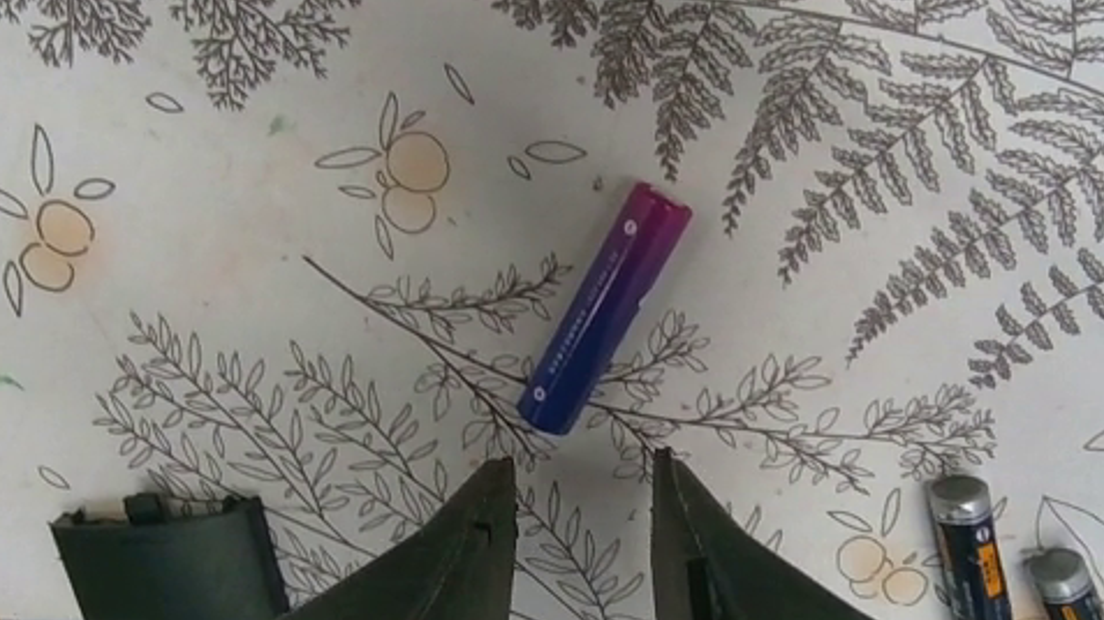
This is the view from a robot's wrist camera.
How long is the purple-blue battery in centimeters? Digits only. 4.4
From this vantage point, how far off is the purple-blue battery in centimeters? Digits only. 14.2
